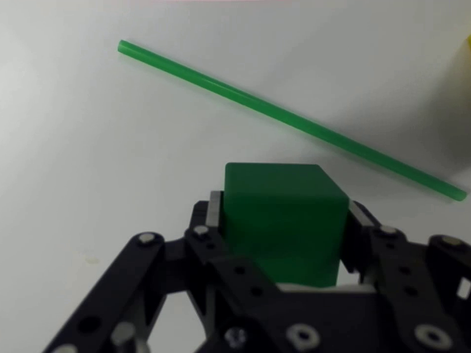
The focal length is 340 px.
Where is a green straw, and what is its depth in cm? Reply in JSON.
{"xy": [292, 120], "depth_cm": 22.2}
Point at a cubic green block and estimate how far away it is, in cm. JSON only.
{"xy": [284, 226], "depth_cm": 14.8}
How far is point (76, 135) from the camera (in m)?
0.249
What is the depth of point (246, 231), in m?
0.150
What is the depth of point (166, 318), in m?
0.316
